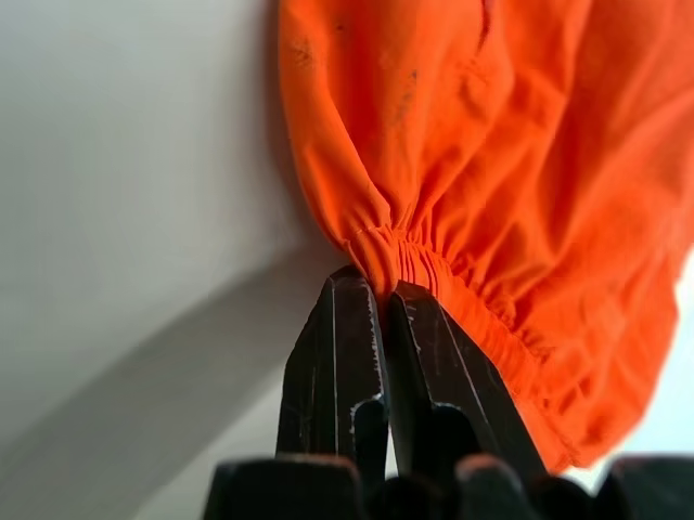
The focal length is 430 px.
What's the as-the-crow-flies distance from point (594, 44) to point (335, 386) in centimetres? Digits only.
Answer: 12.4
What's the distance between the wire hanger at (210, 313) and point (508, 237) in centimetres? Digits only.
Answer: Not in the image.
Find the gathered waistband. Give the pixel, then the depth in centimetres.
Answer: (413, 255), 10.2 centimetres
